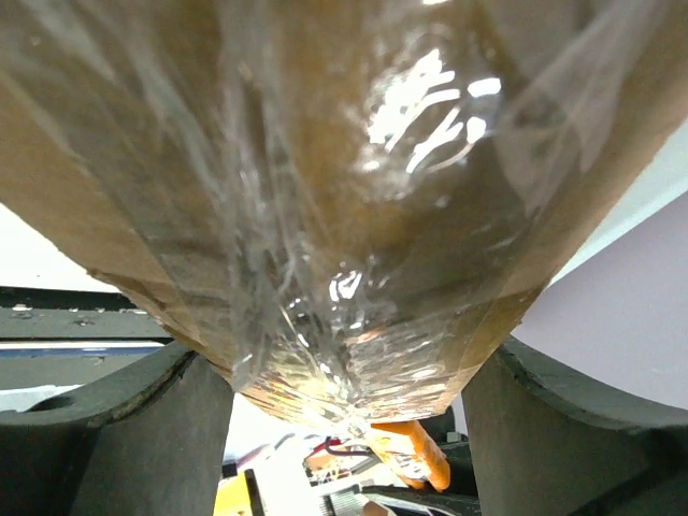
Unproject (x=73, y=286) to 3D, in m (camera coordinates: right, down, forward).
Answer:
(-0.182, 0.019, 0.315)

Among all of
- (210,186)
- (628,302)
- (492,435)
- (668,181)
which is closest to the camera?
(210,186)

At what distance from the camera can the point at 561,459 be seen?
6.8 centimetres

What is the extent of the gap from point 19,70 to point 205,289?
37mm

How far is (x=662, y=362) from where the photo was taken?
601 millimetres

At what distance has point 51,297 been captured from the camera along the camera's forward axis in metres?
0.318

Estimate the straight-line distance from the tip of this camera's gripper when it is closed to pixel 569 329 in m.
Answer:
0.653

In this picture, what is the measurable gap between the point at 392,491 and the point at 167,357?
0.199 meters

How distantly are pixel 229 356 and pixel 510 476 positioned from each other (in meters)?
0.060

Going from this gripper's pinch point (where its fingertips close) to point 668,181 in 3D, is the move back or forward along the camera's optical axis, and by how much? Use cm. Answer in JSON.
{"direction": "forward", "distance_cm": 36.8}

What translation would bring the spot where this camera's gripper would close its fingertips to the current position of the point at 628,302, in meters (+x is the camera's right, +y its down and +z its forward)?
(0.401, 0.045, 0.489)

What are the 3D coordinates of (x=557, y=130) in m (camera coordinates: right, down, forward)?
(0.023, -0.014, 0.049)

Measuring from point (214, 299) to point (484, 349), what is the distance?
0.056 metres

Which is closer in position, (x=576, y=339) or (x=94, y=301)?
(x=94, y=301)

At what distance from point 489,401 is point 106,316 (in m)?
0.327

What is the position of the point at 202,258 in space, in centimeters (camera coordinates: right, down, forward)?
(-2.0, 0.0, 6.5)

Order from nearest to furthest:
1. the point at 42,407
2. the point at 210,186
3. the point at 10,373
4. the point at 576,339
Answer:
the point at 210,186, the point at 42,407, the point at 10,373, the point at 576,339

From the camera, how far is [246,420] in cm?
70.2

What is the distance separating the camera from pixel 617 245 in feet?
2.146

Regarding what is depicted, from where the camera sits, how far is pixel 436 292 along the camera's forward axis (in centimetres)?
7.3

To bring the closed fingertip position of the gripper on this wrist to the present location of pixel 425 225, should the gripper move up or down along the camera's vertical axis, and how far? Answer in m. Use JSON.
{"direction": "up", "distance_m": 0.022}

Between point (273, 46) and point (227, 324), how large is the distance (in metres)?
0.051

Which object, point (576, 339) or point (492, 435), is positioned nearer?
point (492, 435)

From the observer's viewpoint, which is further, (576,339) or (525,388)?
(576,339)

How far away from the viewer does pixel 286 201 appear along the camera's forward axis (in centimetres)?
5.6

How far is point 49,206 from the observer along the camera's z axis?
0.187 feet

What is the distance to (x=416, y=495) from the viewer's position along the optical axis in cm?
25.1
